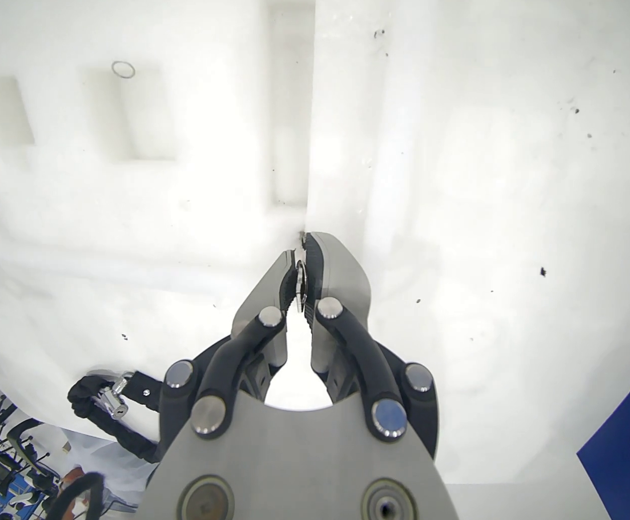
- Does pixel (117, 117) fall at a range of less than 10 in from the camera? Write 1 for yes and 0 for no.
- 1
- Does pixel (541, 58) fall at a range of less than 3 in from the camera? Write 1 for yes and 0 for no.
- 0
- Does the small metal key near (301, 282) fall at a range of less than 2.1 in from the camera? Write 1 for yes and 0 for no.
- 0
